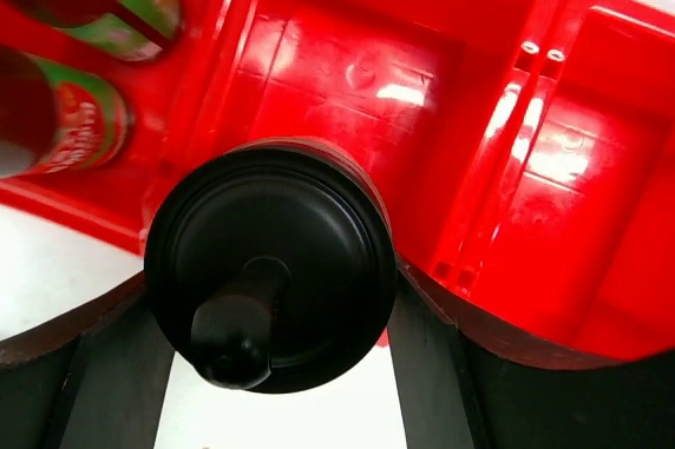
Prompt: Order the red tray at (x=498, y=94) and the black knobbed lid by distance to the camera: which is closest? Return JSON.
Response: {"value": "black knobbed lid"}

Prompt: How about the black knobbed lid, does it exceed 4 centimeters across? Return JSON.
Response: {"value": true}

